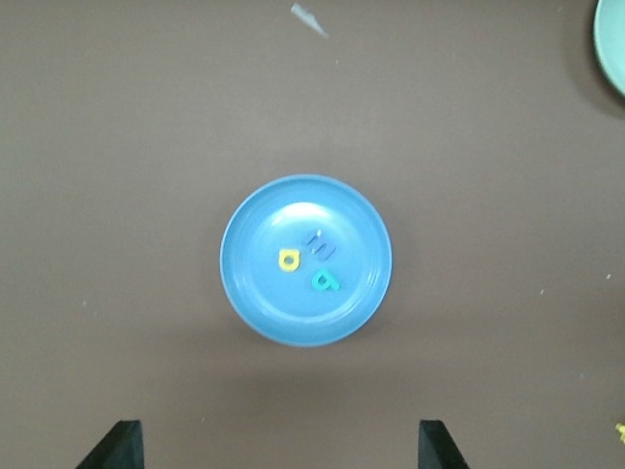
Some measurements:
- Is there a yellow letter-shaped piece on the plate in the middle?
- Yes, there is one.
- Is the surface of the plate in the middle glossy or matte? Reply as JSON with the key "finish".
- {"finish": "glossy"}
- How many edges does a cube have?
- Twelve edges
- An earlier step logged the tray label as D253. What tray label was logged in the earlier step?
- The tray label logged was D253.
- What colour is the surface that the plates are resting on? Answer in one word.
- Brown
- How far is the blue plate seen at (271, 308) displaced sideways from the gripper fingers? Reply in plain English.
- Seen from the wrist camera, the blue plate seen at (271, 308) is offset from the fingertips by 38 mm to the left.
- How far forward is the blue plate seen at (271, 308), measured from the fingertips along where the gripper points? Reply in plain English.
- Moving straight along its axis, the tool tip reaches the level of the blue plate seen at (271, 308) after 388 mm.
